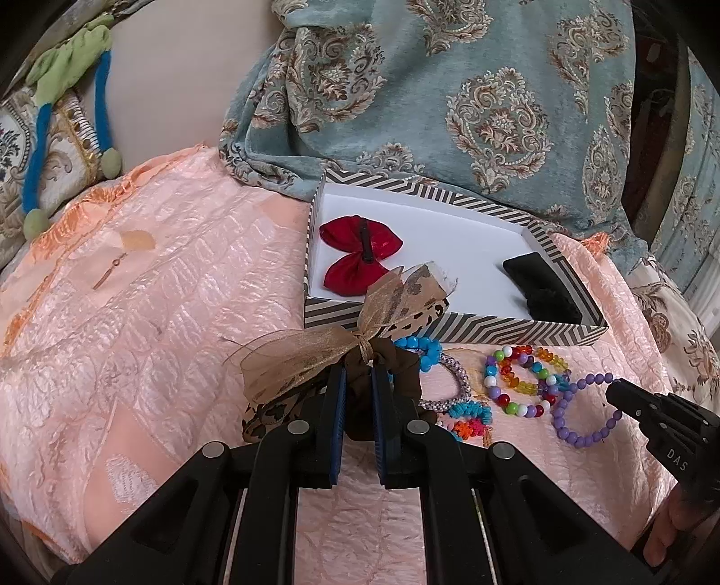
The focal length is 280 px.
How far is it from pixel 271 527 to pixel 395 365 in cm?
9.1

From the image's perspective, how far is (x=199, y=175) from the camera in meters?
0.35

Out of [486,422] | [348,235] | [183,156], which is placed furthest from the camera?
[183,156]

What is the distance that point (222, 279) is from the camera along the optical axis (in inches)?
8.03

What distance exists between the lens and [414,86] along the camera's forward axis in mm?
347

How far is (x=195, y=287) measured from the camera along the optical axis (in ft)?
0.60

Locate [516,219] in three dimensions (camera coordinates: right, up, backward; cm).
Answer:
(24.7, 13.1, -37.3)

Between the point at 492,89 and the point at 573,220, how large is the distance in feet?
1.01

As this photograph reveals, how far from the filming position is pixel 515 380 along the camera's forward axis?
0.613ft

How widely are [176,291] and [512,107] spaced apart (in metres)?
0.56

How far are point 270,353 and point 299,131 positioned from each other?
37.8 centimetres

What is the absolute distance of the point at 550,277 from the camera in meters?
0.25

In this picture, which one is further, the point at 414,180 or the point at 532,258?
the point at 414,180

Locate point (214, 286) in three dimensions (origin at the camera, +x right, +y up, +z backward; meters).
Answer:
(-0.115, 0.012, -0.195)

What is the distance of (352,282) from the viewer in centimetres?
21.7

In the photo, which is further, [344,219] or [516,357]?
[344,219]

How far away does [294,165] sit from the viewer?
371mm

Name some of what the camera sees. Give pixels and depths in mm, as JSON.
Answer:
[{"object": "brown scrunchie", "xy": [383, 356], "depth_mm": 127}]
